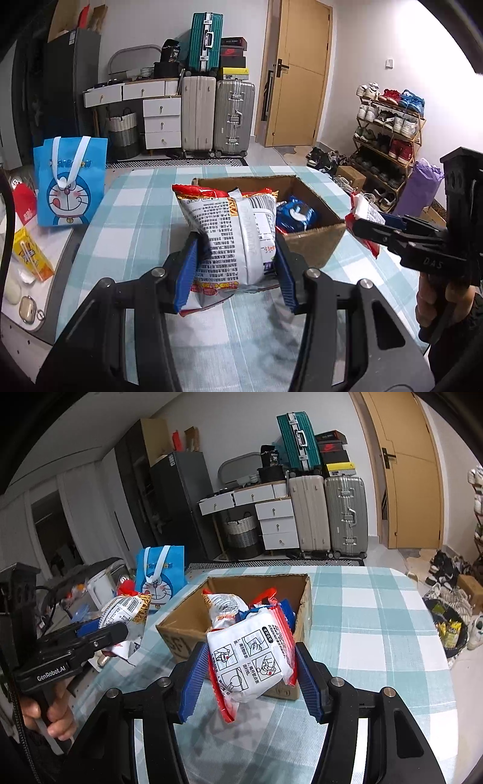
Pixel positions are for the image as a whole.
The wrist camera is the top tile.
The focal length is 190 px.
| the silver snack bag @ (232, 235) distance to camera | 10.9 centimetres |
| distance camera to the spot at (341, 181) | 142.7 centimetres |
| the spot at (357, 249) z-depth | 33.5 centimetres |
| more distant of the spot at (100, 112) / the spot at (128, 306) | the spot at (100, 112) |
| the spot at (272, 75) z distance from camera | 195.6 centimetres |
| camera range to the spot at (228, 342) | 18.2 centimetres |
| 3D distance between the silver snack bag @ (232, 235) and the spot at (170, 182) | 43.8 centimetres |
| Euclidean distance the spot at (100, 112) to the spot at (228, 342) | 227.7 centimetres |
